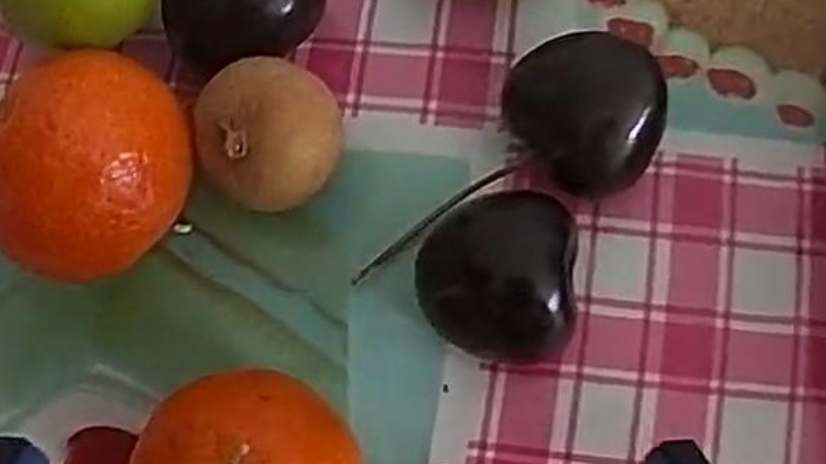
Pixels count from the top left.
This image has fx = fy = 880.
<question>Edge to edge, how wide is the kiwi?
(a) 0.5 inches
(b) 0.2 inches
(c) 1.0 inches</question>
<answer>(c)</answer>
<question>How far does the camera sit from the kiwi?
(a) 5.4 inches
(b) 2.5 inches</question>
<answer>(a)</answer>
